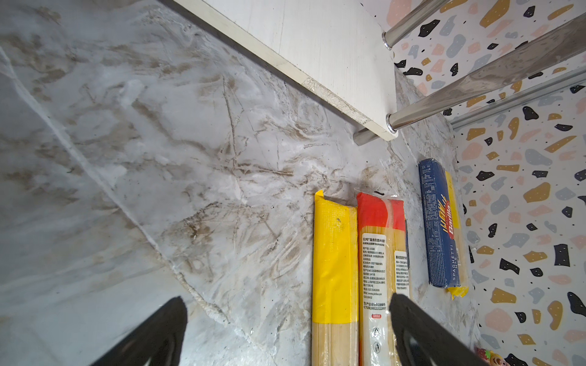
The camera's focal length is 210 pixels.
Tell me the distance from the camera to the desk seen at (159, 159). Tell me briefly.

192 mm from the camera.

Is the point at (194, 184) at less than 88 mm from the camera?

no

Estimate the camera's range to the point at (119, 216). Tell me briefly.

Its depth is about 169 mm.

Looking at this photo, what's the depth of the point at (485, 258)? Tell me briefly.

Close to 643 mm.

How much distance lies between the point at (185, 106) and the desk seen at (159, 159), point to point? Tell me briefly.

I'd say 60 mm.

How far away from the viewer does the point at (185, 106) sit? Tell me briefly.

Roughly 214 mm.

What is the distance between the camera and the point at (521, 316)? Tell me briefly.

Somewhere near 562 mm.

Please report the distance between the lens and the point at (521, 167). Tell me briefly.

Somewhere near 621 mm.

